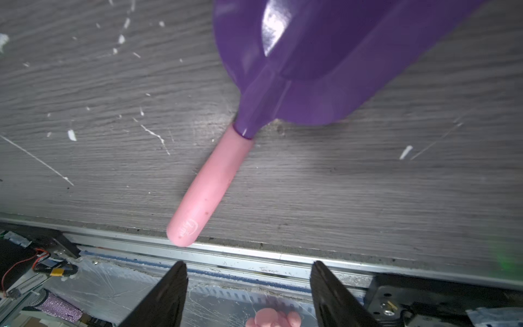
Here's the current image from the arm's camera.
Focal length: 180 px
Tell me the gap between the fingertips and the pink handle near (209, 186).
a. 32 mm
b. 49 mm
b. 49 mm
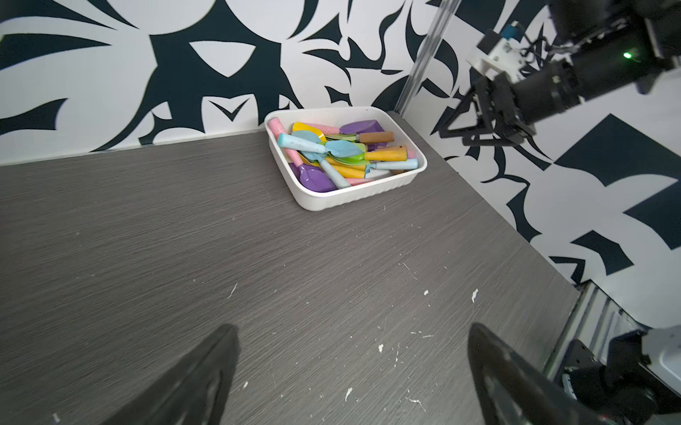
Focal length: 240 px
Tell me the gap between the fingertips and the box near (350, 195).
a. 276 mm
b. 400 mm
b. 400 mm
